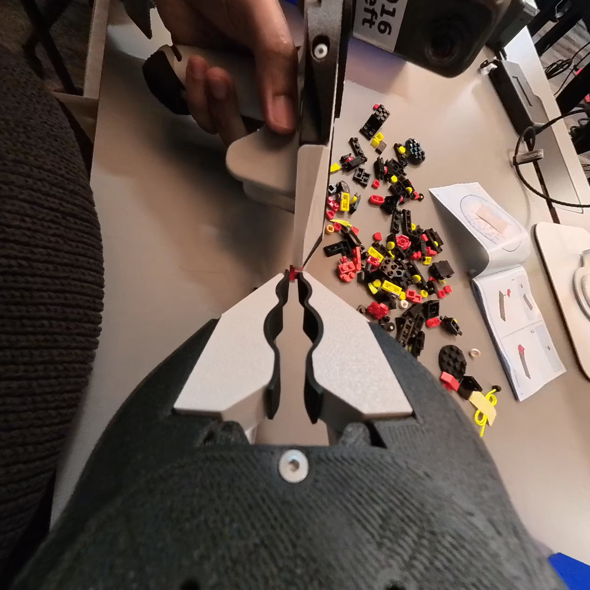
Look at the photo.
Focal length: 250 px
### Pixel 547,0 vs pixel 417,350: is the first one farther from the camera?
yep

### Please report the distance between the lens and pixel 433,53.
151 millimetres

### How far apart, point to point, are pixel 547,0 and pixel 417,350?
2668 millimetres

